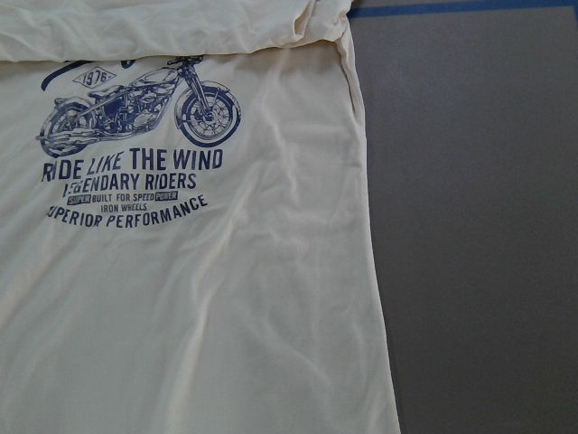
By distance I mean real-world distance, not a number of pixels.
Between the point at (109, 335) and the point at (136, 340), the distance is 20 mm.
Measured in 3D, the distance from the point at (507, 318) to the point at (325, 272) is 122 mm.
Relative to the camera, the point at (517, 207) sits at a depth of 294 mm.
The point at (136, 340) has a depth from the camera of 287 mm.
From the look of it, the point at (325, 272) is 293 mm from the camera.
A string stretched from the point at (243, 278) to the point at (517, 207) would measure 199 mm.
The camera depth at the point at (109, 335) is 289 mm.
